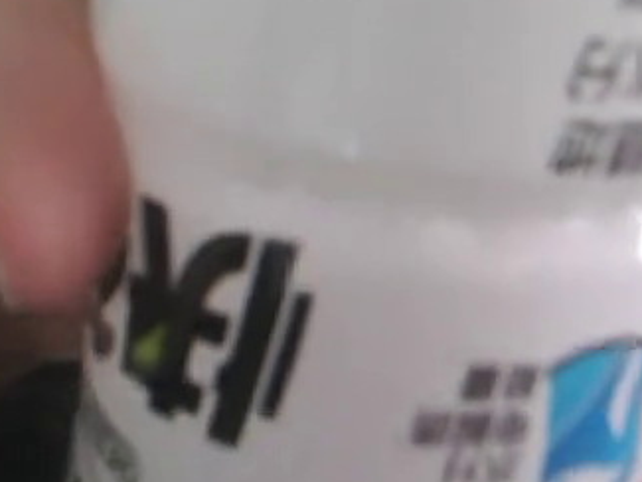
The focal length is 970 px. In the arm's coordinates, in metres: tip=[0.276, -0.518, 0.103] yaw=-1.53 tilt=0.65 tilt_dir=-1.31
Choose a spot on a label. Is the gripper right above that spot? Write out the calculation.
Label: pixel (405, 245)
Spot straight below the gripper: (132, 228)
Error right in the picture ≈ -0.029 m (measured parallel to the ground, though from here the point appears right of the landing spot)
Error up in the picture ≈ 0.037 m
Picture right, in the arm's axes = (cos(yaw), sin(yaw)) = (cos(-1.53), sin(-1.53)) = (0.041, -0.999)
Picture up, in the arm's axes = (-sin(yaw), cos(yaw)) = (0.999, 0.041)
Move = error right × picture right + error up × picture up = -0.029 × (0.041, -0.999) + 0.037 × (0.999, 0.041) = (0.036, 0.030) m
Goal = tip + move = (0.276, -0.518) + (0.036, 0.030) = (0.312, -0.488) m
Distance to move = √(0.036² + 0.030²) = 0.047 m
Lined up (within 0.02 m)? 0.047 ≥ 0.02, so no
